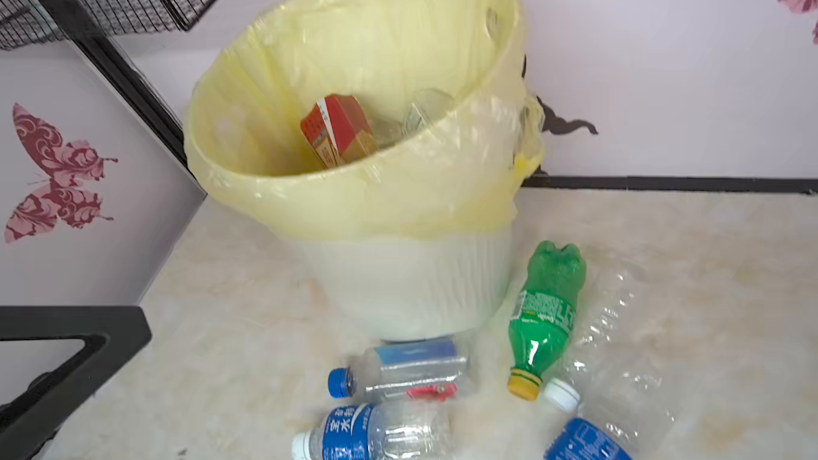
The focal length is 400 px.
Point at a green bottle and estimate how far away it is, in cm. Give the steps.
Position in the image: (543, 313)
Endpoints: (519, 397), (567, 244)
Apparent span = √((567 - 519)² + (397 - 244)²) = 160 px
Real span ≈ 16.2 cm
Distance = focal length · real span / apparent span = 400 · 16.2 / 160 = 40.5 cm
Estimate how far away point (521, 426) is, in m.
0.413
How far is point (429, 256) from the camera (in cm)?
31.9
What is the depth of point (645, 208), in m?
0.507
